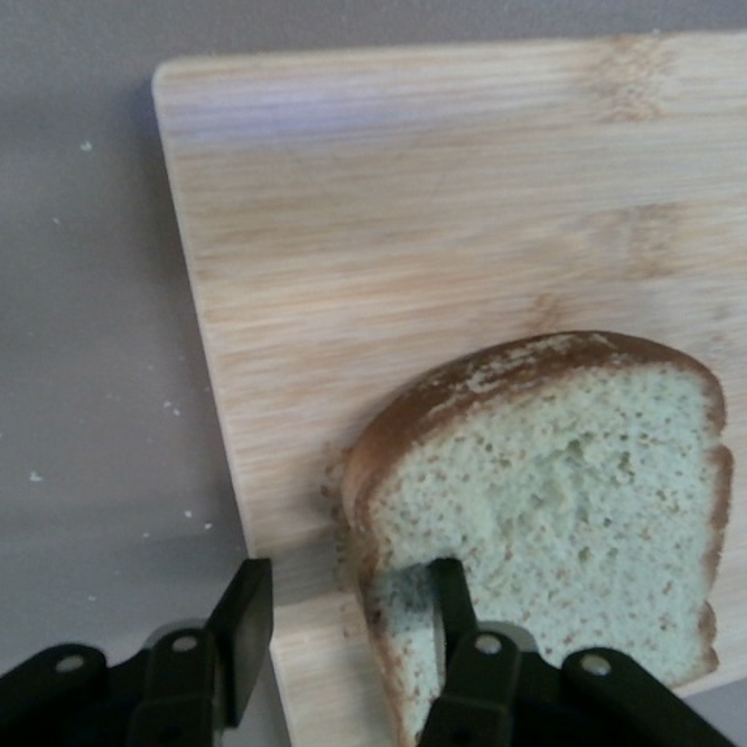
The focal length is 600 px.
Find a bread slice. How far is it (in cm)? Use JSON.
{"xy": [559, 462], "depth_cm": 14.7}
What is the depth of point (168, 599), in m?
0.173
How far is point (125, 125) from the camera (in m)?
0.121
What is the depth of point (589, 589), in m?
0.169
